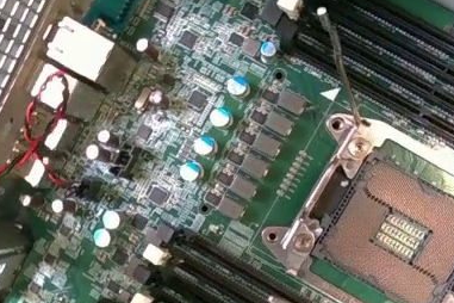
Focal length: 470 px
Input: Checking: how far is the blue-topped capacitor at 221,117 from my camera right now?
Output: approx. 20.0 cm
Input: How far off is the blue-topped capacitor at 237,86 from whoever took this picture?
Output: approx. 19.8 cm
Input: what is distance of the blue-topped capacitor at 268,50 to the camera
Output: approx. 19.6 cm
